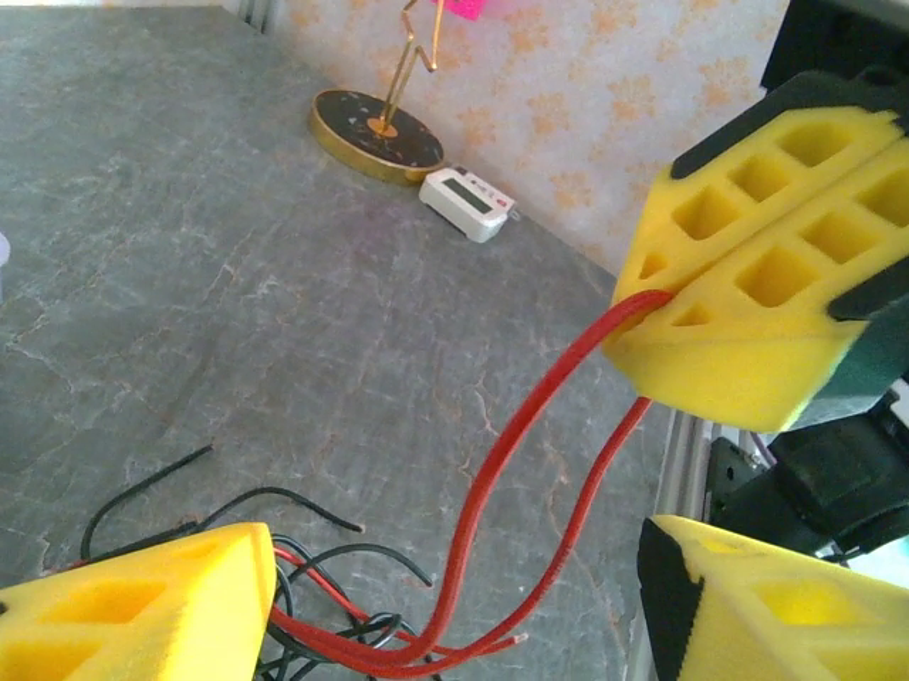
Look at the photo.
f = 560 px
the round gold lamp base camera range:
58 cm.
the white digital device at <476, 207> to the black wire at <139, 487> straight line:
41 cm.
